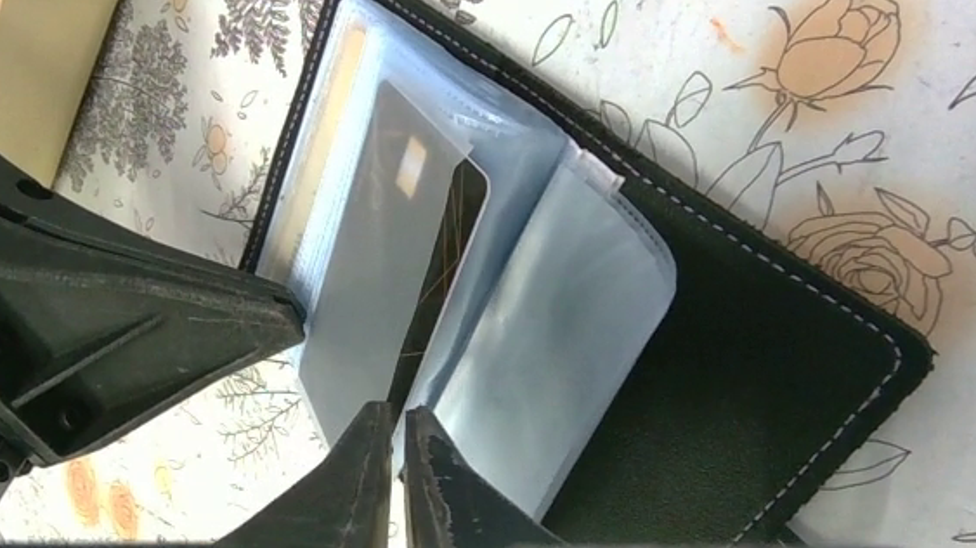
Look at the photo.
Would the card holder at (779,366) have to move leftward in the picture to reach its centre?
Yes.
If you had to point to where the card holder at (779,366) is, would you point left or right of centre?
Right.
